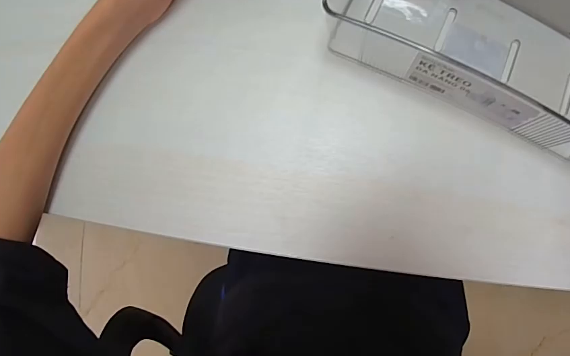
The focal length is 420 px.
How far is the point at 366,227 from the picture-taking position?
0.905ft

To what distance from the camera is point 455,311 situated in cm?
50.5

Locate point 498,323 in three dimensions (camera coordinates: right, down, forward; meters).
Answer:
(0.561, 0.388, 0.950)

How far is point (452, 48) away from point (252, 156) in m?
0.165

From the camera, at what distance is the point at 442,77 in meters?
0.240

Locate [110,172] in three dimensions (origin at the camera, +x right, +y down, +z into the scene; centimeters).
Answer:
(-13.5, -0.7, 29.8)

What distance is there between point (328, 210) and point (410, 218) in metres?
0.057

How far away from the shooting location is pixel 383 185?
27.7cm

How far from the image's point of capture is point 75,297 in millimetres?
1052

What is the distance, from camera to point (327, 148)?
0.930 ft

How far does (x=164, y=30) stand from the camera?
0.306m

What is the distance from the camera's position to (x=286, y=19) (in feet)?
0.967

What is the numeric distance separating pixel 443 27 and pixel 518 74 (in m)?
0.068

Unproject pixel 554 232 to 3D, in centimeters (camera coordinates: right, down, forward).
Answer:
(20.0, 3.8, 26.1)

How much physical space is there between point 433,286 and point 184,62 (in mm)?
385

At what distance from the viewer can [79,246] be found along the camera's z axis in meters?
1.075
